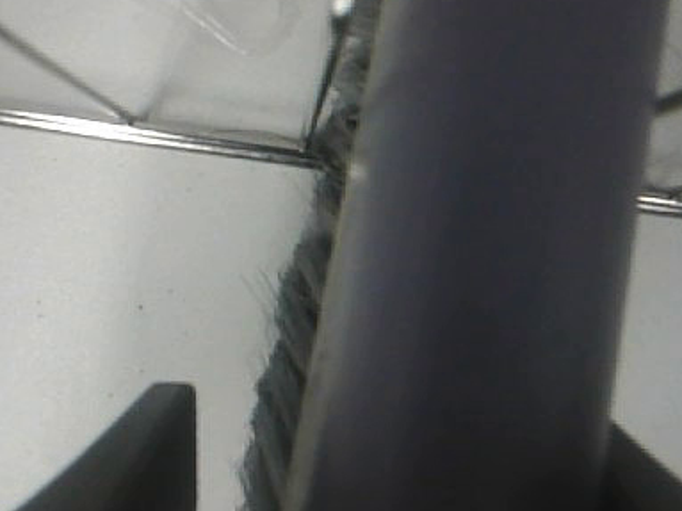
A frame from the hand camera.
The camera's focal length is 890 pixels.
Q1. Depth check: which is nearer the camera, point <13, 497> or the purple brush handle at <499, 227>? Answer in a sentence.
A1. The nearer one is the purple brush handle at <499, 227>.

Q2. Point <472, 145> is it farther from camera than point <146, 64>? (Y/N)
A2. N

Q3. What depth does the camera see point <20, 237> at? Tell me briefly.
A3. Roughly 18.6 cm from the viewpoint.

